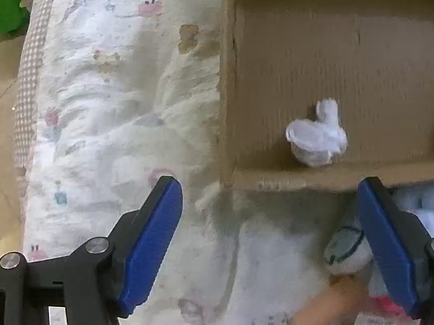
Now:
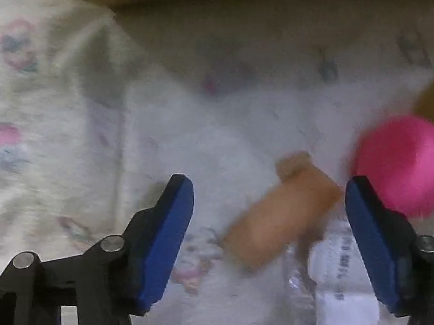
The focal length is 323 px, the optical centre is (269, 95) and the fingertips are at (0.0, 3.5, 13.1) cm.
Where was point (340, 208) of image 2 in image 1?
[366, 306]
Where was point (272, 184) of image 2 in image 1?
[324, 288]
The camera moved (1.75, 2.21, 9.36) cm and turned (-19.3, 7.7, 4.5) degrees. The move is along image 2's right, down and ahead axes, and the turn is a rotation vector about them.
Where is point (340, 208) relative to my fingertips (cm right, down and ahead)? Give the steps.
In image 1: (366, 306)
Lens distortion: too large to triangulate
Depth ~ 13.7 cm
Right of the camera ~ 3.2 cm
Down from the camera ~ 5.1 cm
From the fingertips = (right, down, depth) - fingertips = (3.2, 5.1, 13.7) - (0.0, 3.5, 13.1) = (3.2, 1.6, 0.6) cm
Is that point where the fingertips would close? maybe
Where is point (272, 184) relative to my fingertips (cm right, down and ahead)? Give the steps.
In image 1: (324, 288)
Lens distortion: too large to triangulate
Depth ~ 14.0 cm
Right of the camera = (x - centre x) * depth / focal length = (272 - 269) * 14.0 / 323 = 0.1 cm
Down from the camera = (y - centre y) * depth / focal length = (184 - 95) * 14.0 / 323 = 3.9 cm
From the fingertips = (right, down, depth) - fingertips = (0.1, 3.9, 14.0) - (0.0, 3.5, 13.1) = (0.1, 0.4, 0.9) cm
Is that point where the fingertips would close? maybe
